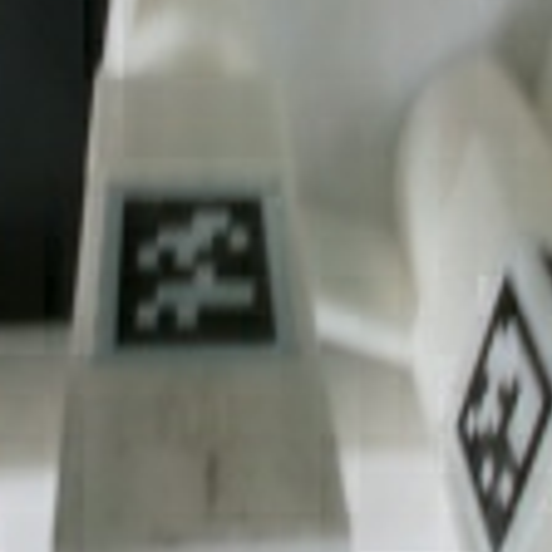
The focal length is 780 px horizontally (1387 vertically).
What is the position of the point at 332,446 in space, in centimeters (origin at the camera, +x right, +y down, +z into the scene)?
(0.6, 1.0, 8.4)

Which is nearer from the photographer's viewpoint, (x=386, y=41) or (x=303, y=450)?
(x=303, y=450)

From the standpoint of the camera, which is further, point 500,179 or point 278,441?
point 500,179

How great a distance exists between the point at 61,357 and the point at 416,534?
0.08m

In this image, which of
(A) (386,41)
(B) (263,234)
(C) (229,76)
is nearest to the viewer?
(B) (263,234)

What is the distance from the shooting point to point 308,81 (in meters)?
0.17

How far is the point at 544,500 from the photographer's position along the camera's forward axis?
119 millimetres

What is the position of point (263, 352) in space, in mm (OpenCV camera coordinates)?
(-1, 5, 91)

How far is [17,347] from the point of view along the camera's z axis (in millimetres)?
174

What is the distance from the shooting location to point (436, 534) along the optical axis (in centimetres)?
17.7

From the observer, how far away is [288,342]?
0.09 m

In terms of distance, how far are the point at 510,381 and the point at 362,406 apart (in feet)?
0.16

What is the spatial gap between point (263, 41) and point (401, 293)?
0.04 m

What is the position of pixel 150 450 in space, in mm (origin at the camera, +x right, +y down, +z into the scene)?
(-13, 10, 82)

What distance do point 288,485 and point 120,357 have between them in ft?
0.07

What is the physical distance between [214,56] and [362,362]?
6.1 cm

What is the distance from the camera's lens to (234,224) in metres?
0.10

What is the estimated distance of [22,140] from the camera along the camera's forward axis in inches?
6.57

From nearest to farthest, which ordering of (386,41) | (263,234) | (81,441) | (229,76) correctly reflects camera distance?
(81,441) → (263,234) → (229,76) → (386,41)

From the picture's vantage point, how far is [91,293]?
95 millimetres

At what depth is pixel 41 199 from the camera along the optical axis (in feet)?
0.56

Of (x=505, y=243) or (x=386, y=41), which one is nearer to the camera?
(x=505, y=243)

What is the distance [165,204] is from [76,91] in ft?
0.23
